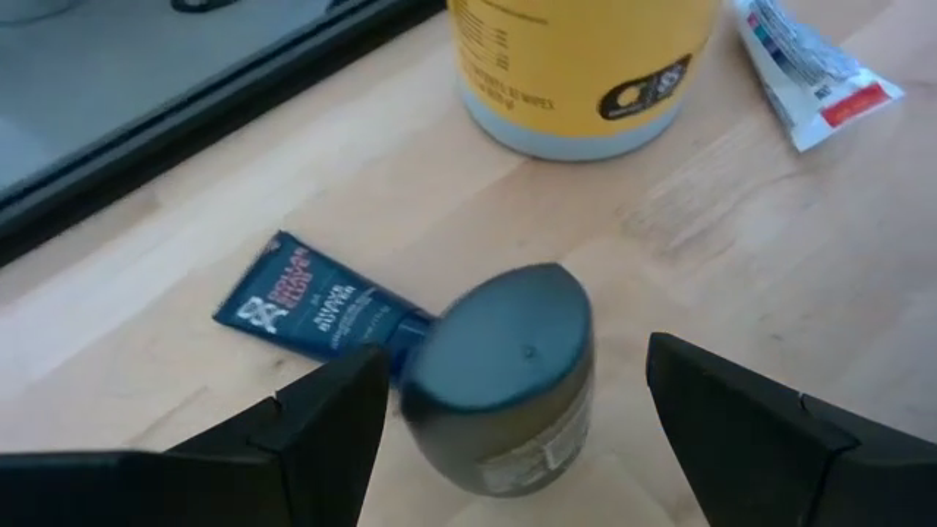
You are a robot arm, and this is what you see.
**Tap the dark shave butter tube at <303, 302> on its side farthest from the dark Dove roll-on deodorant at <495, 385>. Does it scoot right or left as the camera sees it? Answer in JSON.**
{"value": "right"}

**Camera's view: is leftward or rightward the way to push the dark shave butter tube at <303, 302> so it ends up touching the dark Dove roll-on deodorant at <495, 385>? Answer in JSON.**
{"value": "rightward"}

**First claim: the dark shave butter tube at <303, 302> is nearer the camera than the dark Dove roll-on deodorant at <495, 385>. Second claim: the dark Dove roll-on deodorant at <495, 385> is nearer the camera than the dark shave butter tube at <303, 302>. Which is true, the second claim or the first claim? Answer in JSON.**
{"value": "the second claim"}

